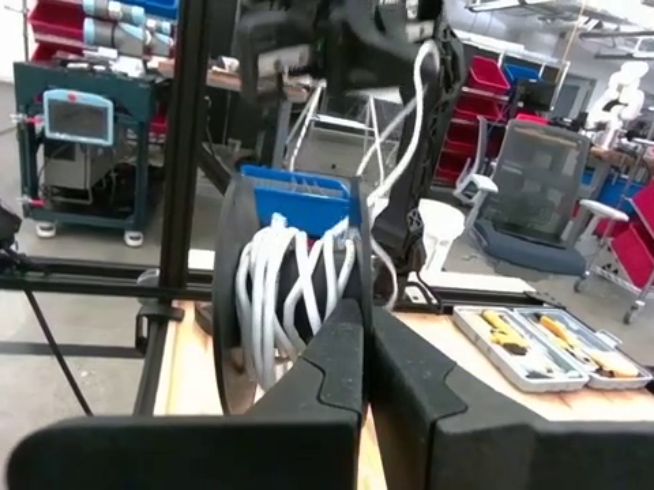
In three-dimensional space, how far apart are the disc-shaped reel seen at (281, 300) and the spot at (457, 223)?
[1] 1.938m [2] 3.173m
Answer: 1
What distance separates the disc-shaped reel seen at (281, 300) from the camera?
[1] 0.210m [2] 0.118m
Answer: 2
Tell me which of the spot at (180, 192) and the spot at (577, 319) is more distant from the lens.
[1] the spot at (180, 192) [2] the spot at (577, 319)
Answer: 2
